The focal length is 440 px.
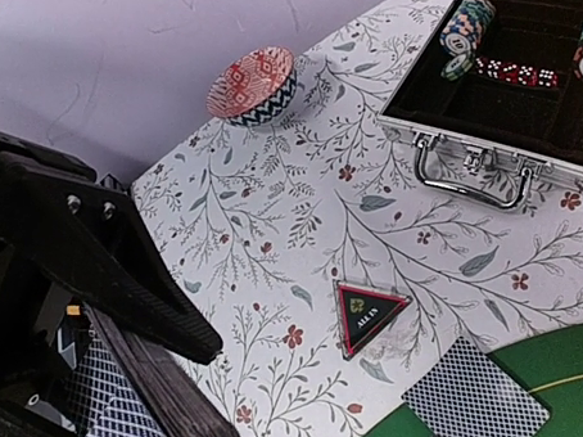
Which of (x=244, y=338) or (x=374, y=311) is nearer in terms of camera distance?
(x=374, y=311)

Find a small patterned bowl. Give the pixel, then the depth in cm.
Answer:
[254,86], 53.3 cm

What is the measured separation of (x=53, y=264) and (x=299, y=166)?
357mm

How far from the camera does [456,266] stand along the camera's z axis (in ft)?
1.029

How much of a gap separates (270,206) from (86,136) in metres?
0.348

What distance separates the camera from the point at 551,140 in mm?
308

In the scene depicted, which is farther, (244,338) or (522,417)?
(244,338)

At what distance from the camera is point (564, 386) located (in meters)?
0.229

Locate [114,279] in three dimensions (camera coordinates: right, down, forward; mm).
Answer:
(-48, 16, 113)

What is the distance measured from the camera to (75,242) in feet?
0.360

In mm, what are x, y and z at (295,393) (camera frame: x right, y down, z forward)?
(3, 136, 321)

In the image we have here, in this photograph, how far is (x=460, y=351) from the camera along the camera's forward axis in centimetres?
27.3

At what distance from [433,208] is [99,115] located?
0.486 meters

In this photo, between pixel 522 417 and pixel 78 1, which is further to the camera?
pixel 78 1

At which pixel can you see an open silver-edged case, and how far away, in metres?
(523, 61), 0.371 metres

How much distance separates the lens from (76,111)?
0.571 m

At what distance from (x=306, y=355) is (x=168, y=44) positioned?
45.3cm

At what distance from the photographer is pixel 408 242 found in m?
0.345

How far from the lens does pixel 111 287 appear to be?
112 millimetres

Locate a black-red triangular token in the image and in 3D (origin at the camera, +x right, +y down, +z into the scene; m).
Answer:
[367, 312], at (0.059, 0.072, 0.328)
